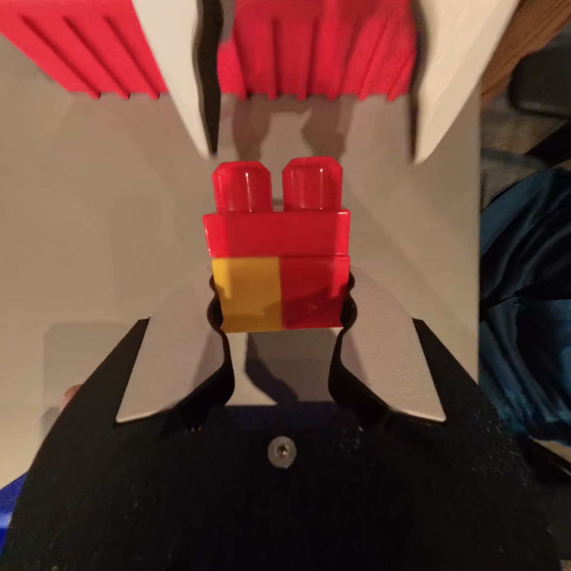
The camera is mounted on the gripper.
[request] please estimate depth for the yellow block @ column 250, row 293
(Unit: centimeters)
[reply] I'd estimate 11.3 cm.
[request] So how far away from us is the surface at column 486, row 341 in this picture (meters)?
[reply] Maybe 0.373 m.
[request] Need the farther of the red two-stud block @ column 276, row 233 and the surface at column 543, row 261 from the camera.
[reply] The surface at column 543, row 261 sits farther back.
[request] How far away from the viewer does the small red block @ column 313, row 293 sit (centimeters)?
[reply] It's 11.4 cm away.
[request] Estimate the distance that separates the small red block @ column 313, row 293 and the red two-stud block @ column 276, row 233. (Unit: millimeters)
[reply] About 33 mm, straight-line.
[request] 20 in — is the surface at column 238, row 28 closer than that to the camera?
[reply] Yes.
